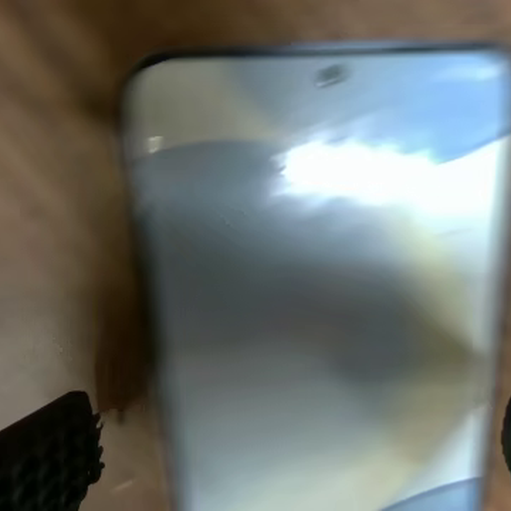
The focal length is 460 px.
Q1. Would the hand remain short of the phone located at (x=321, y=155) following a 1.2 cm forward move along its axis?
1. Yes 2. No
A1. 1. Yes

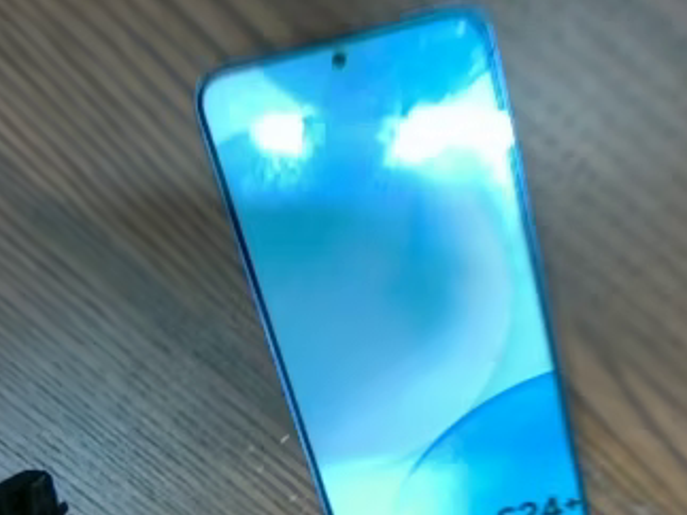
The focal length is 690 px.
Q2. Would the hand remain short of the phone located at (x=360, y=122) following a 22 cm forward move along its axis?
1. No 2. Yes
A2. 1. No

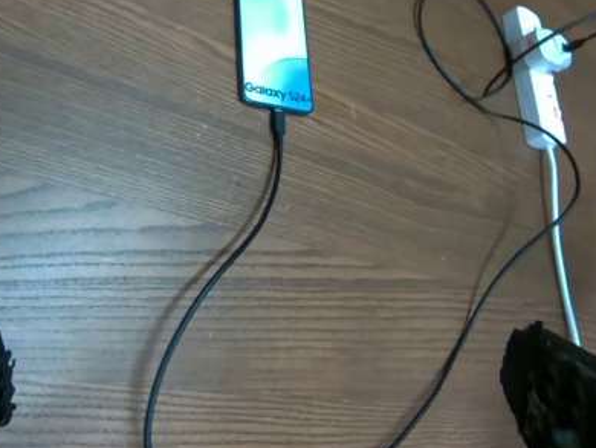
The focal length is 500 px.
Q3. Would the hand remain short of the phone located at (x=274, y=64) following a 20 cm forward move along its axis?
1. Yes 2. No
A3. 1. Yes

